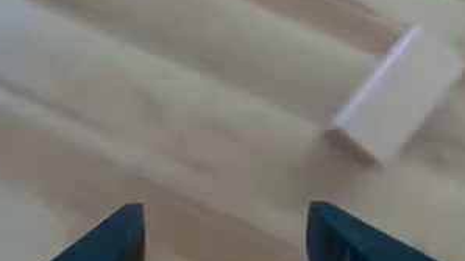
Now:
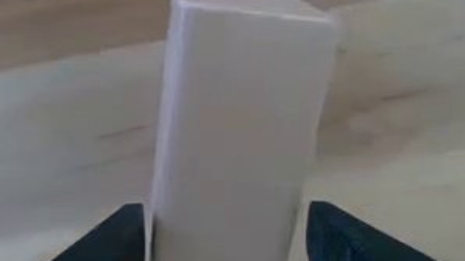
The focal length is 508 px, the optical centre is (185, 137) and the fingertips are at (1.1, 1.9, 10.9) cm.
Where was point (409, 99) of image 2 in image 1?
out of view
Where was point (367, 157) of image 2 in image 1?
[436, 169]
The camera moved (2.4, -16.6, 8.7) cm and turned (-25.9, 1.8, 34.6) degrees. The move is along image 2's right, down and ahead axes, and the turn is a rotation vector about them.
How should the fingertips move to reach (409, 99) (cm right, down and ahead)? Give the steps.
In image 1: out of view, so can't triangulate
Depth by eye ≈ 13.0 cm
Right of the camera = (x - centre x) · depth / focal length = (409 - 185) · 13.0 / 508 = 5.7 cm
Down from the camera = (y - centre y) · depth / focal length = (99 - 137) · 13.0 / 508 = -1.0 cm
From the fingertips = (right, down, depth) - fingertips = (5.7, -1.0, 13.0) - (1.1, 1.9, 10.9) = (4.6, -2.9, 2.1) cm
If I closed now, would that point be between the fingertips? no
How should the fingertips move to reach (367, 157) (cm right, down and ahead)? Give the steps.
In image 1: (436, 169)
Lens distortion: small
Without the rotation = (436, 169) rotated by (25.9, -1.8, -34.6) degrees = (349, -227)
Parallax in y = -227 - 157 = -384 px
Pixels from centre = -227 - 137 = -364 px
Depth = (focal length · move down - pixels from centre · move ahead) / parallax = (508 · (-16.6) - (-364) · 8.7) / (-384) = (-8432.8 - (-3166.8)) / (-384) = -5266 / (-384) = 13.7 cm
Right of the camera = (x - centre x) · depth / focal length = (367 - 185) · 13.7 / 508 = 4.9 cm
Down from the camera = (y - centre y) · depth / focal length = (157 - 137) · 13.7 / 508 = 0.5 cm
From the fingertips = (right, down, depth) - fingertips = (4.9, 0.5, 13.7) - (1.1, 1.9, 10.9) = (3.8, -1.4, 2.8) cm
If I closed now, would that point be between the fingertips? no
